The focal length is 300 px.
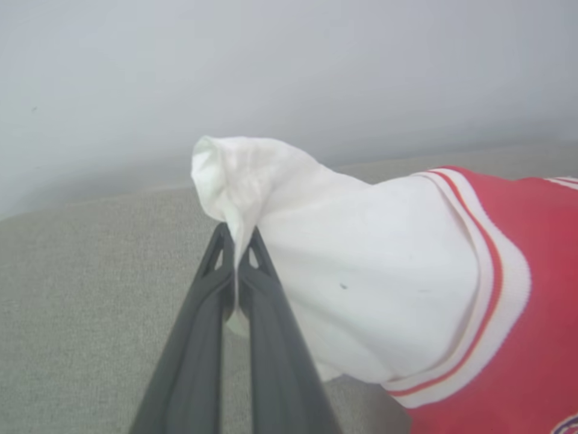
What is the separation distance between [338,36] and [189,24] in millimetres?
183

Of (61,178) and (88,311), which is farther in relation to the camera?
(61,178)

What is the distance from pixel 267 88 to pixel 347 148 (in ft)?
0.657

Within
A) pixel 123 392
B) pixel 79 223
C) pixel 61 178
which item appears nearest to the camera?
pixel 123 392

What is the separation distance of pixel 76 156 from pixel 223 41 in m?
0.294

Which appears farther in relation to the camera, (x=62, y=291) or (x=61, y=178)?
(x=61, y=178)

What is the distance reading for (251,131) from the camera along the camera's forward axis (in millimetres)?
463

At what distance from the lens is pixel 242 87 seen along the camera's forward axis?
397 mm

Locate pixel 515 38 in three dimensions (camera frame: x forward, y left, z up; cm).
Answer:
(43.5, -32.1, 25.3)

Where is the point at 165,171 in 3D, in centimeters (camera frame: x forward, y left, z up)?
(49.0, 21.5, 8.0)

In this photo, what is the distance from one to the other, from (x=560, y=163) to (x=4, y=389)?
27.04 inches

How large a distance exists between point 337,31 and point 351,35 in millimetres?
22

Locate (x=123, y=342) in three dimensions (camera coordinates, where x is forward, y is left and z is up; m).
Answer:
(0.247, 0.147, -0.112)

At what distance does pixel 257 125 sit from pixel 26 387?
1.353 feet

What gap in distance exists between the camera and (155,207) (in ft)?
1.121

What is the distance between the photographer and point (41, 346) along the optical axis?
0.239 meters

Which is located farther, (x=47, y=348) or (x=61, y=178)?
(x=61, y=178)

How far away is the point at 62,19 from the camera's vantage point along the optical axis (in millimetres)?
275

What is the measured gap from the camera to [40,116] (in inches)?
13.95

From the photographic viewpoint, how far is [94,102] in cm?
35.8

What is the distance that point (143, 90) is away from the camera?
363mm

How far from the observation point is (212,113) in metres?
0.418

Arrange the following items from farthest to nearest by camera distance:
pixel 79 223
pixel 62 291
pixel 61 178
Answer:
pixel 61 178
pixel 79 223
pixel 62 291
